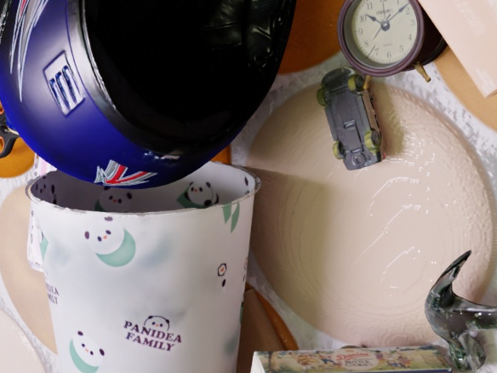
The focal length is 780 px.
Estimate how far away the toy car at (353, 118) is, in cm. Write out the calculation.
Endpoints: (338, 68), (359, 169)
Physical size ≈ 9.2 cm
Apparent size = √((359 − 338)² + (169 − 68)²) = 103 px
Distance from the camera = focal length × physical size ÷ apparent size = 780 × 9.2 ÷ 103 = 69.7 cm
